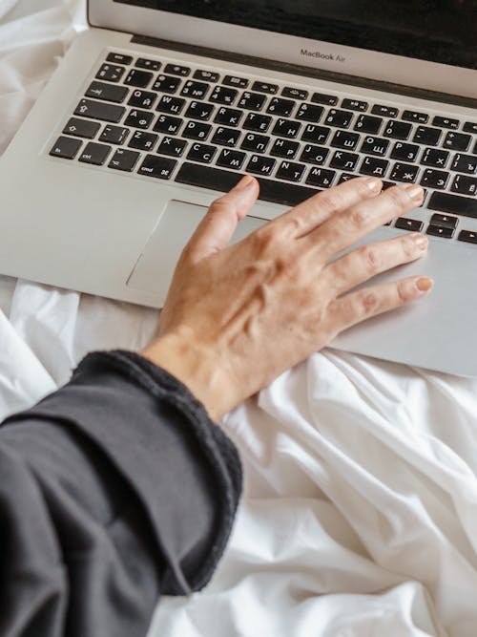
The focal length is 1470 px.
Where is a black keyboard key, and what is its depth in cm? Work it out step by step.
Pixel: (233, 179)
Edges: (177, 172), (315, 194)
Apparent size = sqrt((315 - 177)^2 + (194 - 172)^2) = 140 px
Actual size ≈ 8.5 cm
Distance from the camera = focal length * actual size / apparent size = 1470 * 8.5 / 140 = 89.2 cm
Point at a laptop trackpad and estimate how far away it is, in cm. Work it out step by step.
Pixel: (173, 245)
Edges: (126, 284), (256, 217)
Apparent size = sqrt((256 - 126)^2 + (284 - 217)^2) = 146 px
Actual size ≈ 8.7 cm
Distance from the camera = focal length * actual size / apparent size = 1470 * 8.7 / 146 = 87.6 cm
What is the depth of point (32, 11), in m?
1.05
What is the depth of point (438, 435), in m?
0.81
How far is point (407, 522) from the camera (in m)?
0.77
